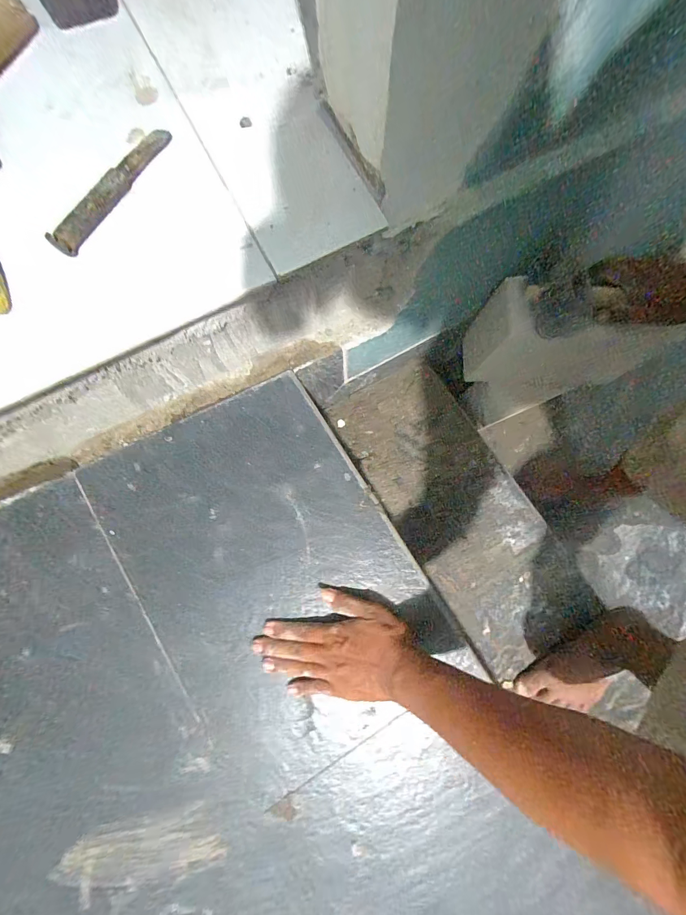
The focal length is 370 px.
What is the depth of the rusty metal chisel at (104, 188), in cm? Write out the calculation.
Opposite edges: (171, 133), (56, 249)
True size ≈ 14.5 cm
Size in the image = √((171 − 56)² + (249 − 133)²) = 163 px
Distance from the camera = focal length × true size ÷ size in the image = 370 × 14.5 ÷ 163 = 32.9 cm
